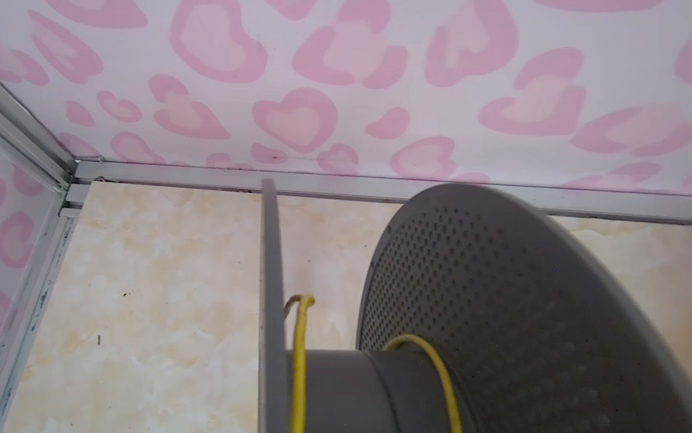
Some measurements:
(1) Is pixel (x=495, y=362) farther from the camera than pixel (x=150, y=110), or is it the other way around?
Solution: pixel (x=150, y=110)
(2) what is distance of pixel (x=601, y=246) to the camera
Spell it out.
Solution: thirteen inches
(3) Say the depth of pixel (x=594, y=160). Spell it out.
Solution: fourteen inches
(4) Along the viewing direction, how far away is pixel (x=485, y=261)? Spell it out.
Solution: four inches
